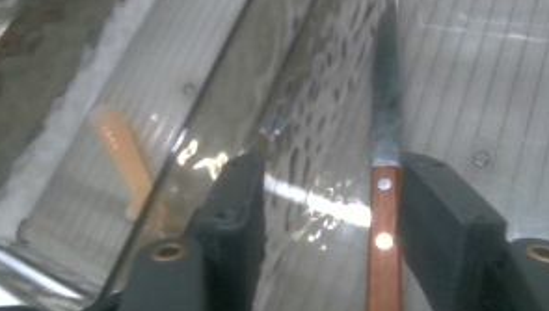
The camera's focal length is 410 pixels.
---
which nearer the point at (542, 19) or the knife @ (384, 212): knife @ (384, 212)
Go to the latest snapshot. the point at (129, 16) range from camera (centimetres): 31
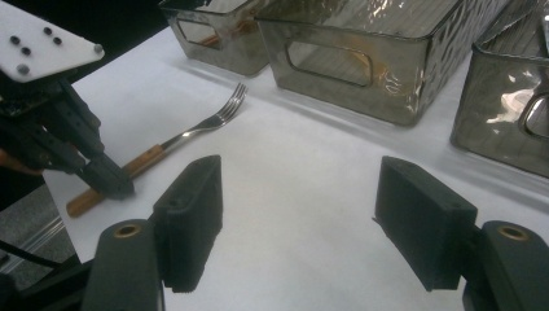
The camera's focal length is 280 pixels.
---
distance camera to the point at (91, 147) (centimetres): 24
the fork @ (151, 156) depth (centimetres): 27
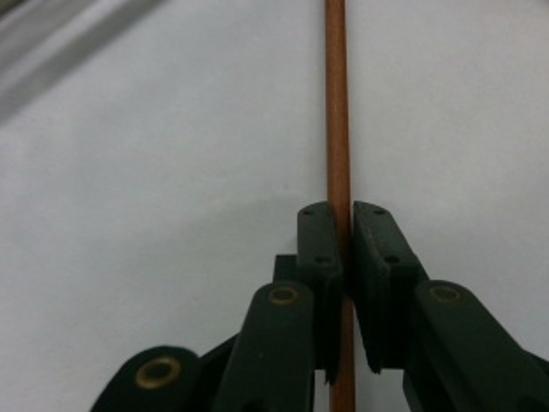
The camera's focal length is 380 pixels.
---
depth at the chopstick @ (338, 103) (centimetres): 11
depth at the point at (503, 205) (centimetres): 11
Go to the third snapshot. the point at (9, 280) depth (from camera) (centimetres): 12
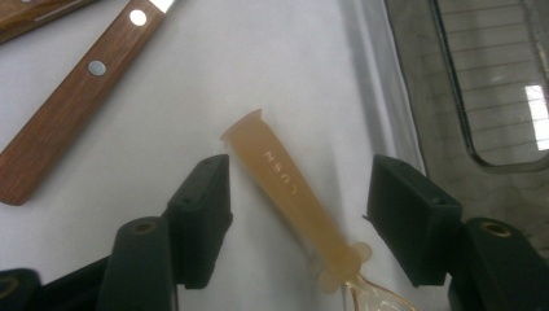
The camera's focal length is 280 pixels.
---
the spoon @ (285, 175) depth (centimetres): 12
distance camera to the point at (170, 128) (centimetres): 13
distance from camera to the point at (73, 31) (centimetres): 13
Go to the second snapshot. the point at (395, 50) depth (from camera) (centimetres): 18
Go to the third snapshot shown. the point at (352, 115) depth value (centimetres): 11
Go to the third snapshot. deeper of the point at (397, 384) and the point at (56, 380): point at (56, 380)
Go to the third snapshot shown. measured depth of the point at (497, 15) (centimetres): 11
